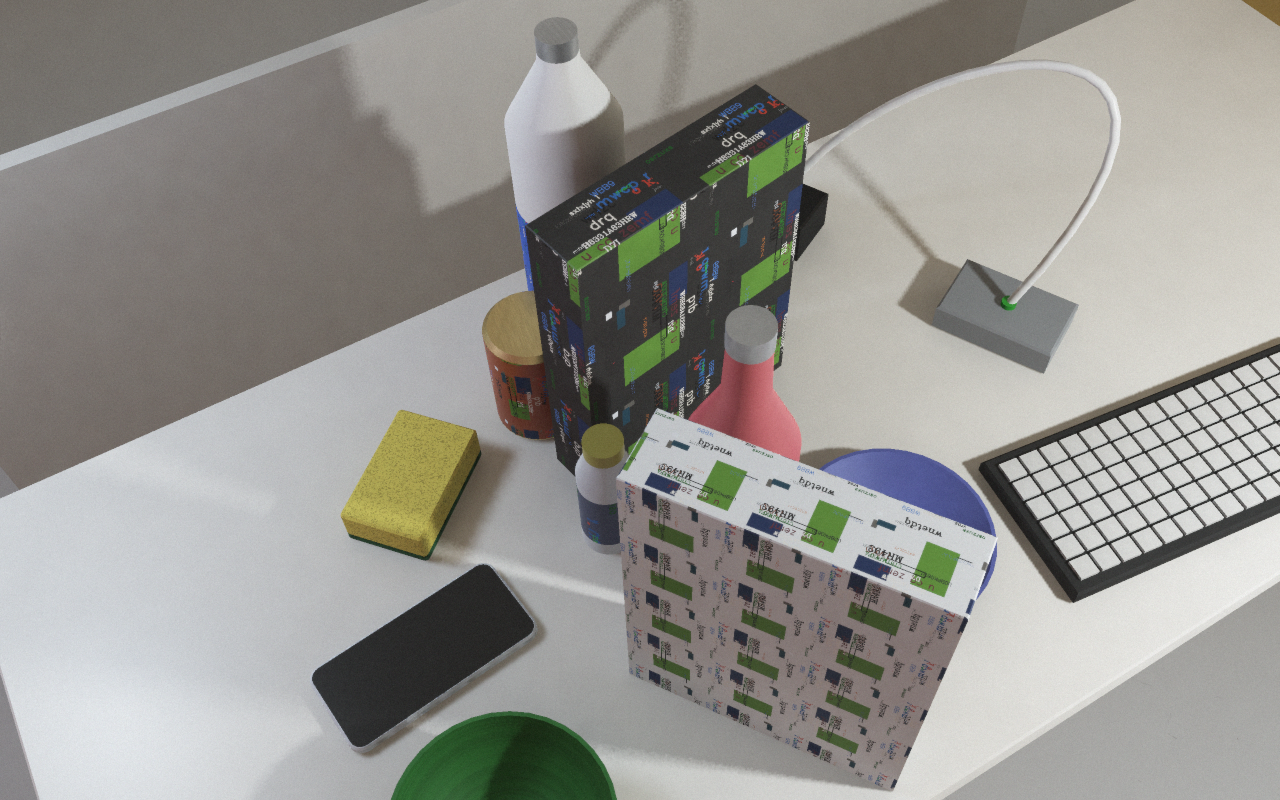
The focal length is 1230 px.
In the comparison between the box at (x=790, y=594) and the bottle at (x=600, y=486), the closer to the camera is the box.
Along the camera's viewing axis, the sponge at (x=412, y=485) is 0.954 meters out.
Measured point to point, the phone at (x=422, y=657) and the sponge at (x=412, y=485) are 0.136 meters apart.
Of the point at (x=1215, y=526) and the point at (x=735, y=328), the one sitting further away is the point at (x=1215, y=526).
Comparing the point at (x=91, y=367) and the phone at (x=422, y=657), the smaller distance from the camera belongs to the phone at (x=422, y=657).
